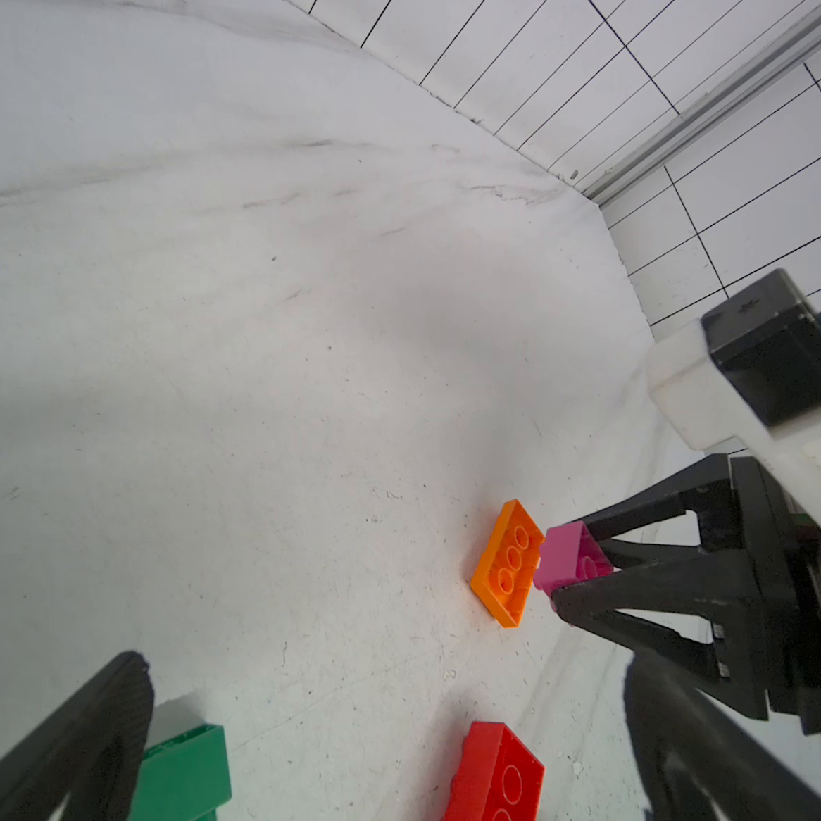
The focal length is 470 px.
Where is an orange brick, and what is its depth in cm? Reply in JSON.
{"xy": [508, 563], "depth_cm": 26.8}
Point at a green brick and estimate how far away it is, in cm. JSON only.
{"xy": [185, 775], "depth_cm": 13.8}
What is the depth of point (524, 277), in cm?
45.2
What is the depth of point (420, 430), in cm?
27.7
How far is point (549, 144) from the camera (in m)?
0.619
